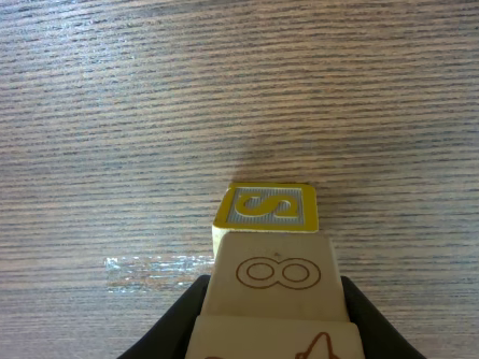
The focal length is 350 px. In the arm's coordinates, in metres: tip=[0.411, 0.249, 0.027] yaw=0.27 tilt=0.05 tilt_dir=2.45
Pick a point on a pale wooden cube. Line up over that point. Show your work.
Pale wooden cube: at (228, 336)
Going straight down, the gripper lands at: (277, 220)
Gap right in the image ≈ -0.007 m
Gap up in the image ≈ 0.014 m (measured in the arm's xy plane; from this camera angle, the point appears below the landing spot)
Image right, in the arm's axes = (cos(yaw), sin(yaw)) = (cos(0.27), sin(0.27)) = (0.964, 0.267)
Image up, in the arm's axes = (-sin(yaw), cos(yaw)) = (-0.267, 0.964)
Move = gap right * image right + gap up * image up = -0.007 * (0.964, 0.267) + 0.014 * (-0.267, 0.964) = (-0.010, 0.012) m
Goal = tip + move = (0.411, 0.249) + (-0.010, 0.012) = (0.401, 0.261) m
Distance to move = sqrt((-0.010)^2 + 0.012^2) = 0.016 m
Already lined up (within 0.02 m)? 0.016 < 0.02, so yes
